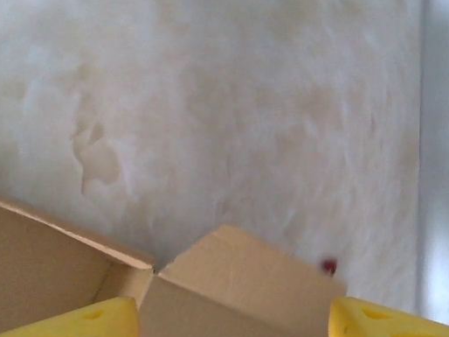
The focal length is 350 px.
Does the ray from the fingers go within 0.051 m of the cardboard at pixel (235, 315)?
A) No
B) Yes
A) No
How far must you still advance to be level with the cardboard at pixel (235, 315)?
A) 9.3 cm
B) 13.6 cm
A) 9.3 cm
